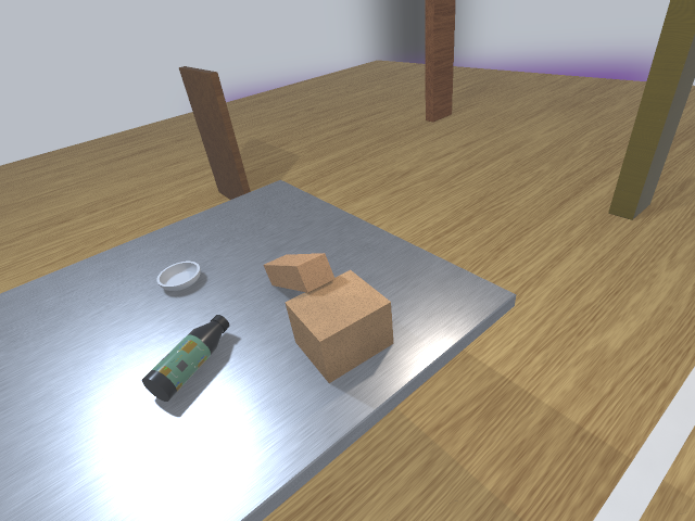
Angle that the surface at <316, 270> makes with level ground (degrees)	62 degrees
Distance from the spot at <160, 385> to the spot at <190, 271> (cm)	33.4cm
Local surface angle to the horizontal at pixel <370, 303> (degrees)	0 degrees
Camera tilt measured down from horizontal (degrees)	35 degrees
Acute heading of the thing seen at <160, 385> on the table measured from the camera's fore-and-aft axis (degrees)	30 degrees
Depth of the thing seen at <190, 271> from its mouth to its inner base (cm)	1.7cm
